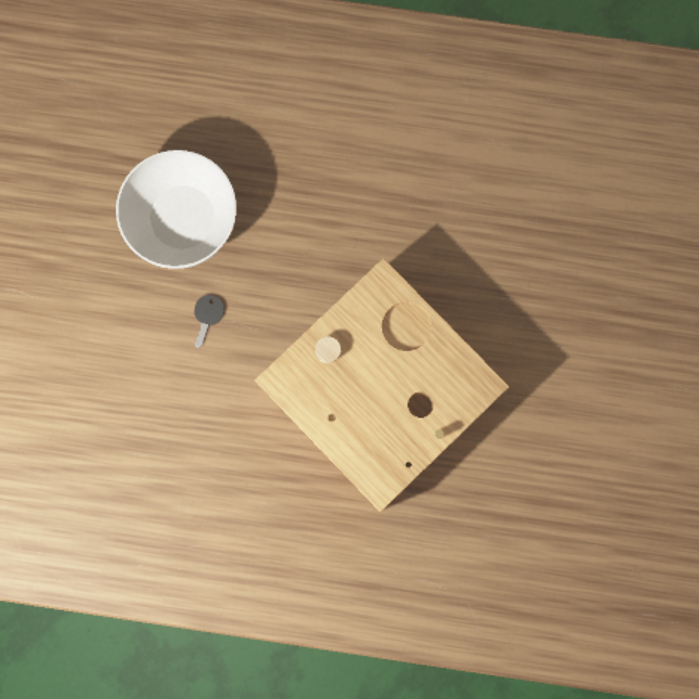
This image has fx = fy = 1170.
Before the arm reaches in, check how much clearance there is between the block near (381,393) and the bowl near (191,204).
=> 4 inches.
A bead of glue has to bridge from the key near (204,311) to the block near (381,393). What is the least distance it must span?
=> 2 inches.
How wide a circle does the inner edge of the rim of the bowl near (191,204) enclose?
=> 4 inches.
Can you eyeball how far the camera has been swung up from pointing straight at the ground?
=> 7°.
